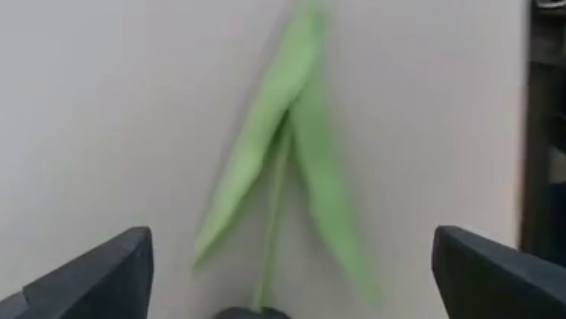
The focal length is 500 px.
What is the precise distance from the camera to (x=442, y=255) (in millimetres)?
108

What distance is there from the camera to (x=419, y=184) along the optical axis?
20.3cm

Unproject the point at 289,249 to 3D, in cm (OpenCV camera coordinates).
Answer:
(0.2, 3.3, 18.1)

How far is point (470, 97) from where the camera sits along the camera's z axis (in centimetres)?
21.3

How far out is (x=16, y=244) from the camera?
0.492 ft

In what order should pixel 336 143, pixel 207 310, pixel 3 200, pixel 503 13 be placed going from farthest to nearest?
pixel 503 13, pixel 336 143, pixel 207 310, pixel 3 200

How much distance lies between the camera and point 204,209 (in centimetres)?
17.2

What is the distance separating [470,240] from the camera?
9.7 centimetres

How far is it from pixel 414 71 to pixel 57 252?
0.489ft

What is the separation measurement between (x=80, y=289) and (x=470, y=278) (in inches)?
2.72

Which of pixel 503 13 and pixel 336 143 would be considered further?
pixel 503 13

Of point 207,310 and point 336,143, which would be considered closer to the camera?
point 207,310

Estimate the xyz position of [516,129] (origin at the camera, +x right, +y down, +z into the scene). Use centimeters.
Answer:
(10.0, -1.3, 22.1)

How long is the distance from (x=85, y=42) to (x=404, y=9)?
12.2 centimetres

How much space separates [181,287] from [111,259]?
8.6cm

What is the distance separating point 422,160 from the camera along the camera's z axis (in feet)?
0.668

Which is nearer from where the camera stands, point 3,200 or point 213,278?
point 3,200

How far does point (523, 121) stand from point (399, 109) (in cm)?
6.2

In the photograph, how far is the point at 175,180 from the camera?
168 mm

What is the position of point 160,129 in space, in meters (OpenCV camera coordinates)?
(-0.042, -0.010, 0.167)

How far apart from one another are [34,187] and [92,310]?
0.094m

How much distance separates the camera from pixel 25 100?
0.499 ft

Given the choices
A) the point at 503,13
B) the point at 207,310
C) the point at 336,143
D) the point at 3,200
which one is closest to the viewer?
the point at 3,200
